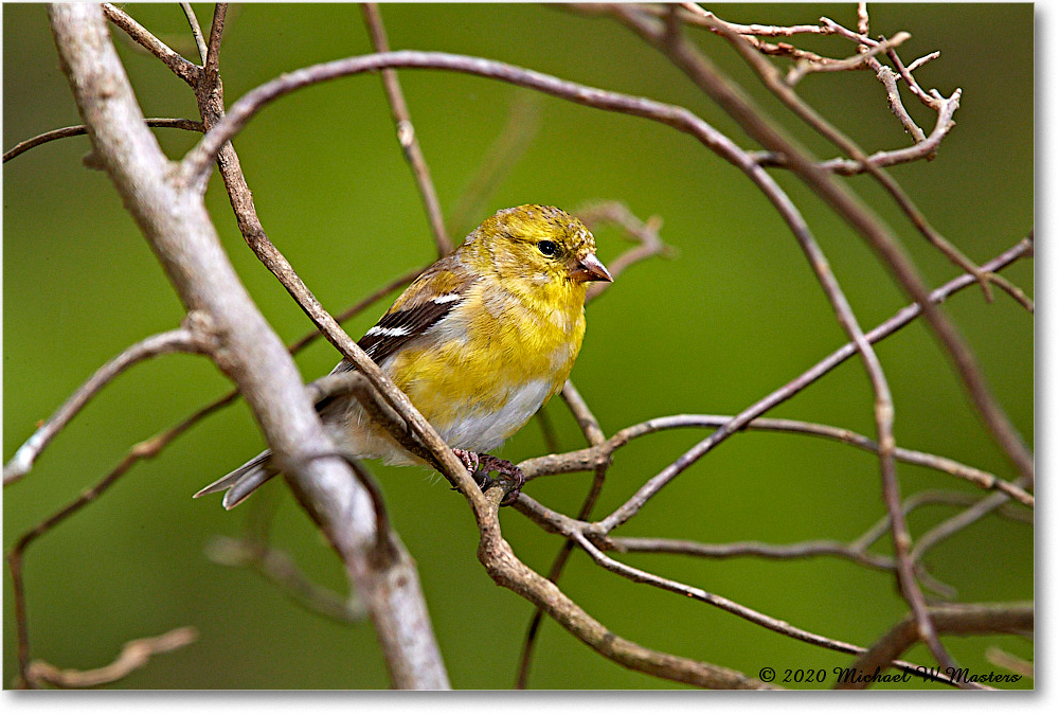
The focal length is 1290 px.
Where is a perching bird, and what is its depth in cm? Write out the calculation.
Pixel: (471, 342)
Edge pixels: (227, 507), (592, 237)
Size in pixels = √((592 - 227)² + (507 - 237)²) = 454 px
Physical size ≈ 11.3 cm
Distance from the camera = focal length · physical size / size in pixels = 1290 · 11.3 / 454 = 32.1 cm
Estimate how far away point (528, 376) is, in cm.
31.5
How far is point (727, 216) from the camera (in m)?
0.40
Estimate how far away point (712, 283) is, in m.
0.40
